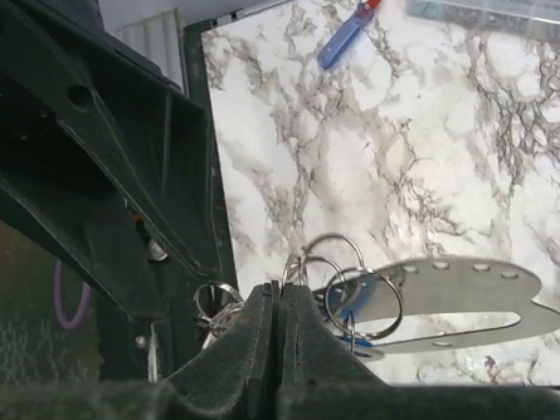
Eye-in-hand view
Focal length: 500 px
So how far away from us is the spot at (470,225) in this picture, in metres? 0.47 m from the camera.
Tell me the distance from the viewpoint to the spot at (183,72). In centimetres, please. 67 cm, roughly.
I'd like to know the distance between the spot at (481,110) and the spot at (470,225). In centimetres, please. My estimate is 14 cm.
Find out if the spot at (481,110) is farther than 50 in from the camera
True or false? False
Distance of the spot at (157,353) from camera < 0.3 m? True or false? False
